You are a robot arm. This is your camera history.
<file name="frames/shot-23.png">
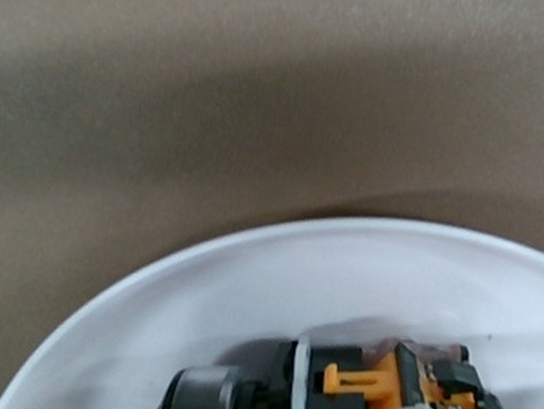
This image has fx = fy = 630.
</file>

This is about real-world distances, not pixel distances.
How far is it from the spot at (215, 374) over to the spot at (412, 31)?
About 8.2 centimeters.
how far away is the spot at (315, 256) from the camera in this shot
About 13.5 centimeters.
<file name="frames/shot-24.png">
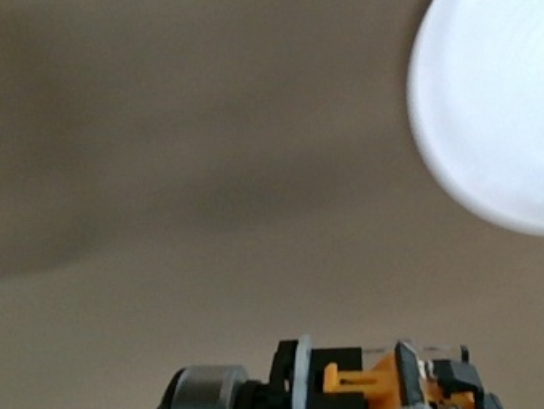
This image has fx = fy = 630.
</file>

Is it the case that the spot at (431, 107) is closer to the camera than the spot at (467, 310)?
Yes.
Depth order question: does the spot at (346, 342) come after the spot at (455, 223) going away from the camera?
Yes.
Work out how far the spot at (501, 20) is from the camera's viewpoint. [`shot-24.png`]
About 29.9 centimeters.
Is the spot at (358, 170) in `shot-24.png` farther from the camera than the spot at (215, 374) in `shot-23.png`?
Yes.
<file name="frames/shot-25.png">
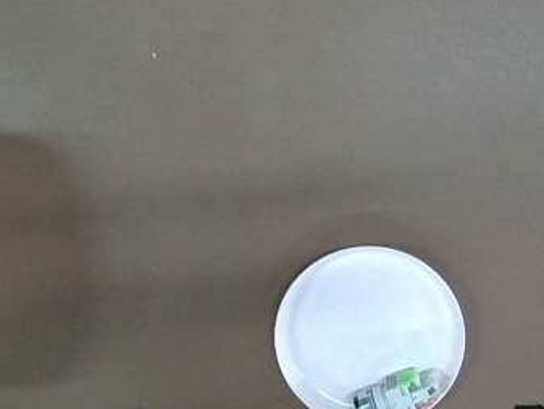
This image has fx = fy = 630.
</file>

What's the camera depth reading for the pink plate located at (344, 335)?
About 61.5 centimeters.
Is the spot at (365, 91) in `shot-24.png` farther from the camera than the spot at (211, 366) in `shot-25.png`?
No.
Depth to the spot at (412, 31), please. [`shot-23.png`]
About 12.5 centimeters.
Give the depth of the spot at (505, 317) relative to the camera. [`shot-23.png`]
About 13.3 centimeters.
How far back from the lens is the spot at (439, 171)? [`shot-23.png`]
About 13.3 centimeters.
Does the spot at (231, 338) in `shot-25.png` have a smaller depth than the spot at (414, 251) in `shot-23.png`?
No.
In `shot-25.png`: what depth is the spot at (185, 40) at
About 60.5 centimeters.
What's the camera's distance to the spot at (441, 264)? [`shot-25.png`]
About 59.2 centimeters.
